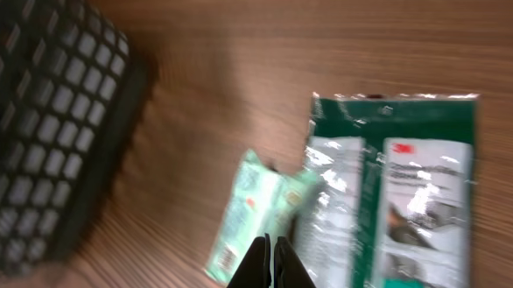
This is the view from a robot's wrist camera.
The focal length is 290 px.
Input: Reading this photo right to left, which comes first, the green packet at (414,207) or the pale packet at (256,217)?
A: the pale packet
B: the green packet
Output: B: the green packet
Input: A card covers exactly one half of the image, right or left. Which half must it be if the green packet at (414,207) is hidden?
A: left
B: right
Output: B: right
